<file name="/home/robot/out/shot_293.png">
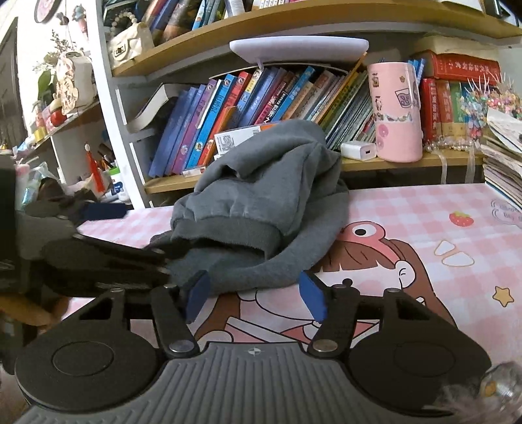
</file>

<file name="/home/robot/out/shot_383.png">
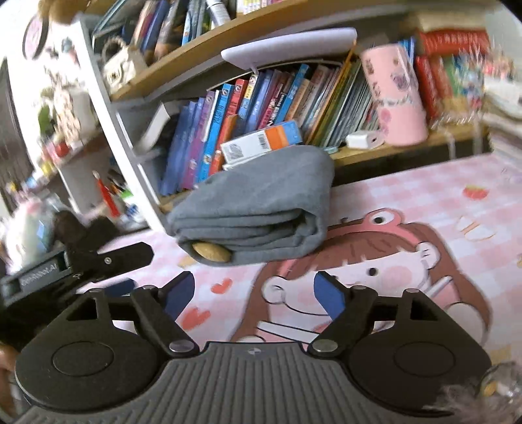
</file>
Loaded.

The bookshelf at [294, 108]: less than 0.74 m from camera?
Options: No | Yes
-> Yes
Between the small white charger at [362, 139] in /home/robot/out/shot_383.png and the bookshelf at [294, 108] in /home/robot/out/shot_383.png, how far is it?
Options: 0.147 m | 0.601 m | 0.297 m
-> 0.147 m
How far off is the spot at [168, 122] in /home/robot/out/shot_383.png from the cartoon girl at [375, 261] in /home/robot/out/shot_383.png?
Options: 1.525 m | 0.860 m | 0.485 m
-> 0.485 m
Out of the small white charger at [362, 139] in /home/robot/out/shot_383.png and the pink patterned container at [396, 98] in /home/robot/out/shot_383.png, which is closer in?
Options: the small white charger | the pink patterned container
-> the pink patterned container
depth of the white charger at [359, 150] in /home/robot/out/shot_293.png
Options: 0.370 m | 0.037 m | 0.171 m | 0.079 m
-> 0.370 m
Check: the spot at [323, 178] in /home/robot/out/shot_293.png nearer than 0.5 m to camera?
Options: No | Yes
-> Yes
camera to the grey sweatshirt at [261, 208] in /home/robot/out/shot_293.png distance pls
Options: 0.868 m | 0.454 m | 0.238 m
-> 0.238 m
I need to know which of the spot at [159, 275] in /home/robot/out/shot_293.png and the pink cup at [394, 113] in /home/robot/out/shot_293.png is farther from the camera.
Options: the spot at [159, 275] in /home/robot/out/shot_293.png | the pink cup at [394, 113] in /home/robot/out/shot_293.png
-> the pink cup at [394, 113] in /home/robot/out/shot_293.png
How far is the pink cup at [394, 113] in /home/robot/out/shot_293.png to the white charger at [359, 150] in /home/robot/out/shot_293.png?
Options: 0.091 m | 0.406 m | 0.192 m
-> 0.091 m
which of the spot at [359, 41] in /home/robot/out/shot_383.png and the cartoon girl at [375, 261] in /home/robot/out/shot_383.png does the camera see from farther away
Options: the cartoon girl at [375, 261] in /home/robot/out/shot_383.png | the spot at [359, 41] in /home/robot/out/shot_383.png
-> the spot at [359, 41] in /home/robot/out/shot_383.png
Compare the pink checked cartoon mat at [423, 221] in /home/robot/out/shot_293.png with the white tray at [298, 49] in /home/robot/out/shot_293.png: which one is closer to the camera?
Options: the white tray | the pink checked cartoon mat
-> the pink checked cartoon mat
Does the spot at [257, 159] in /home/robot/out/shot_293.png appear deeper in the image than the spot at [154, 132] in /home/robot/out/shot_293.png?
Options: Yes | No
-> No
